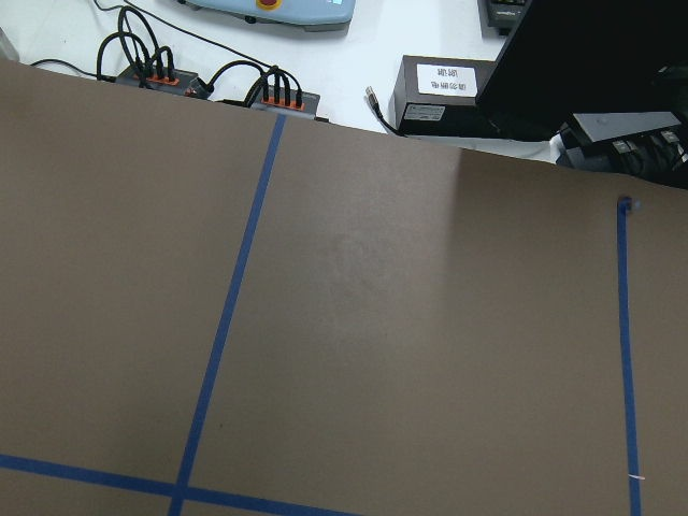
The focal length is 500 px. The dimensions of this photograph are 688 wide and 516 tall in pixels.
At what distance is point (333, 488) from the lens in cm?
43.2

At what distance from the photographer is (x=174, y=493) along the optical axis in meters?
0.418

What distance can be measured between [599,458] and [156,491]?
0.398 meters

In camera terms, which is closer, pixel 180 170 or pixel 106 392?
pixel 106 392

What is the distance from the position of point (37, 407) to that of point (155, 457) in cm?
11.4

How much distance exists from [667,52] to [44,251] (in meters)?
0.667

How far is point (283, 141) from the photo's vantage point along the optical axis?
1.843ft

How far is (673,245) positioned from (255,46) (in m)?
0.615

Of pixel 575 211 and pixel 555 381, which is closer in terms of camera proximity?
pixel 555 381

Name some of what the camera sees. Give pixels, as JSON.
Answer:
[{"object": "cables", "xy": [146, 70]}]

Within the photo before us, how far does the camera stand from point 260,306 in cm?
48.7

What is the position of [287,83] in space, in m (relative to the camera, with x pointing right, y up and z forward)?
(-0.075, 0.225, 0.646)

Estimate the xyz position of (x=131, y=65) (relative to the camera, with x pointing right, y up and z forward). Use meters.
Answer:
(-0.279, 0.251, 0.649)

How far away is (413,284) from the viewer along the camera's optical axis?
20.10 inches

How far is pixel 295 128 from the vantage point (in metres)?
0.569

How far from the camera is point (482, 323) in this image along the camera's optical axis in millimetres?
502

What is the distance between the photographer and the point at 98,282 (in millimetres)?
481

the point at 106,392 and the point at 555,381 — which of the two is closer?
the point at 106,392
